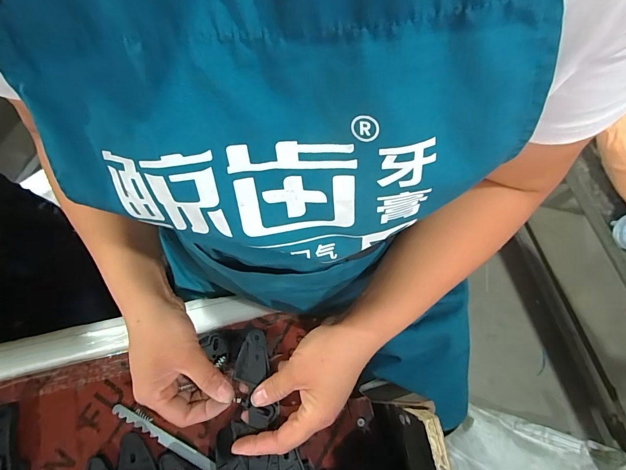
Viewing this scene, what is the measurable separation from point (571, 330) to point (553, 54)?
47.54 inches

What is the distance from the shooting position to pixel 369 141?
0.546 feet

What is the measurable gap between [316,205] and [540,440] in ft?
3.908

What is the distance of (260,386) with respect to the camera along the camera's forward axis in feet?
0.979

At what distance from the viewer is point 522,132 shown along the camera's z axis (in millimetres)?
171

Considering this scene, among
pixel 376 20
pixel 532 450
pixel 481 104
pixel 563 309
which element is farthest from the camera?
pixel 563 309

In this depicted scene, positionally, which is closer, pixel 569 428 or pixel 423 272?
pixel 423 272

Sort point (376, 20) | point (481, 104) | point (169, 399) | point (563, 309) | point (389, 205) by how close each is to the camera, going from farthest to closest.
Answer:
point (563, 309) > point (169, 399) > point (389, 205) > point (481, 104) > point (376, 20)

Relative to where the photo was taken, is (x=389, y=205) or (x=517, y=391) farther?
(x=517, y=391)

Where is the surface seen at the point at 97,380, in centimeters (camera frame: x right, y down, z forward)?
(-26.2, 17.6, 39.2)

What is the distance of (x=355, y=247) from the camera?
0.739ft

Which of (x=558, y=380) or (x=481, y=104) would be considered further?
(x=558, y=380)

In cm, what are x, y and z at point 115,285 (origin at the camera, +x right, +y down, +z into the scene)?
(-17.7, 4.6, 29.4)

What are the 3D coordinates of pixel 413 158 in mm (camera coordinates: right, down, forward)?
(49, -37, 172)

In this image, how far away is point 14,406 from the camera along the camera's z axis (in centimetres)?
37.2

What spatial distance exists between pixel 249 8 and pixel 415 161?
100 millimetres

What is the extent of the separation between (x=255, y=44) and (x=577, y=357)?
127.0 centimetres

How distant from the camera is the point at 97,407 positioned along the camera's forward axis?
38.2 cm

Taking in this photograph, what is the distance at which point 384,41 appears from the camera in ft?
0.450

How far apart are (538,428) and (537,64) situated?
1.214m

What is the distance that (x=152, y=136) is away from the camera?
172 mm

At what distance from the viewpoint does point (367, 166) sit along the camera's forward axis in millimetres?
177

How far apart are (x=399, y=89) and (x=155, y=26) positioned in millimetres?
107
